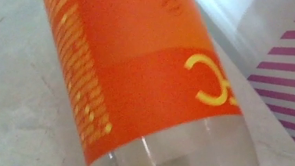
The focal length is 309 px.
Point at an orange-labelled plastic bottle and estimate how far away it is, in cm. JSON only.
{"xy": [142, 73], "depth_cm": 9.0}
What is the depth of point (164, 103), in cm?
8.7
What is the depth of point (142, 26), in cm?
9.5
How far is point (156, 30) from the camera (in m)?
0.095
